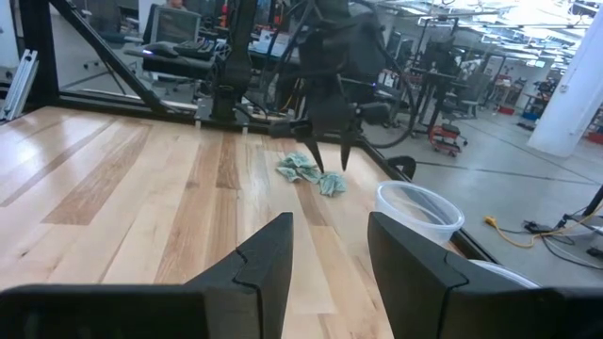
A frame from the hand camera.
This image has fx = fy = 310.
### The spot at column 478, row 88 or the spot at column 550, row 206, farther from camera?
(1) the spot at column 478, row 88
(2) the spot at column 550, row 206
(1)

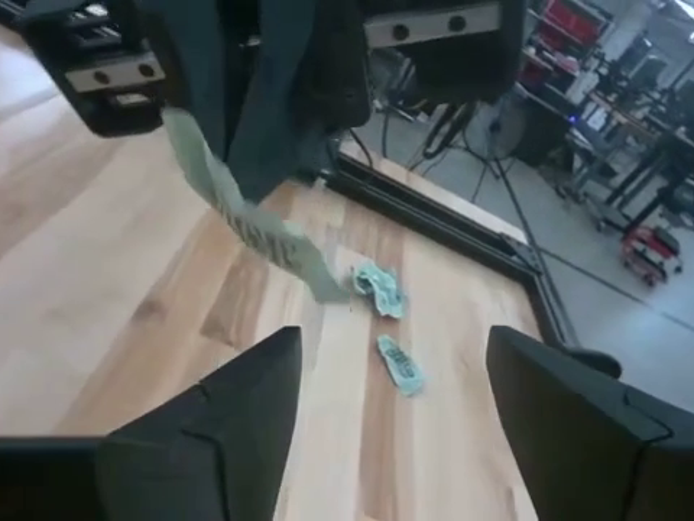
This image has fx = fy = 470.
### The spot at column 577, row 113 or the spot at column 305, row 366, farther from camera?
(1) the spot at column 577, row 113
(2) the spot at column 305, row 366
(1)

